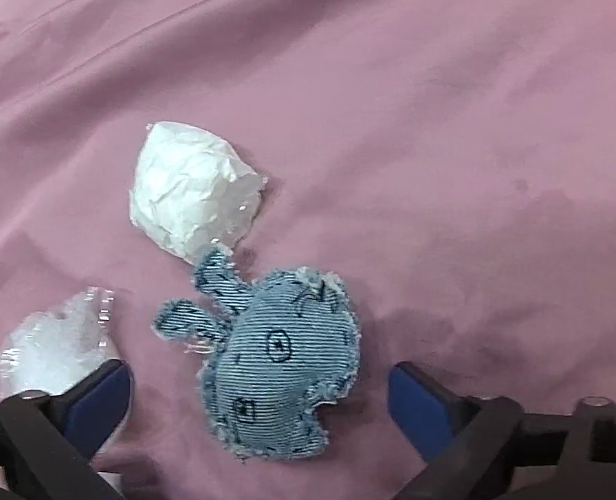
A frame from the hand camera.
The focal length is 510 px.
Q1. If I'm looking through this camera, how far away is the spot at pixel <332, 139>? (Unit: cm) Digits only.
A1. 16.6

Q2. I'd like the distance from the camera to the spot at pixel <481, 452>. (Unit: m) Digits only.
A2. 0.073

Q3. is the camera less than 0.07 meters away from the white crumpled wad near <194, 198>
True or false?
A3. false

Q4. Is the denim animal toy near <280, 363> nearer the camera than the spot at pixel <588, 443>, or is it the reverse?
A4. spot at pixel <588, 443>

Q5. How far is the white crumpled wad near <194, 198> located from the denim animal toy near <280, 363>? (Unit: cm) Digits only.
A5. 5.9

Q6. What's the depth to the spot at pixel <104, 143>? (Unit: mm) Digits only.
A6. 204

